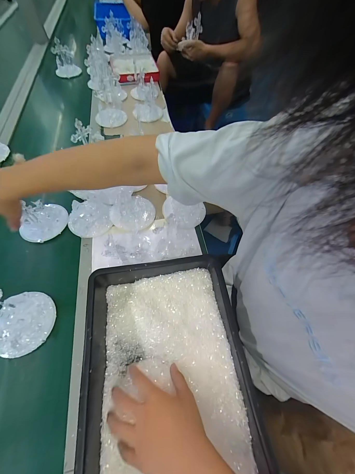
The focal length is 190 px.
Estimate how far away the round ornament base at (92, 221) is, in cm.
55.2
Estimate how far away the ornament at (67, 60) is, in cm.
103.6
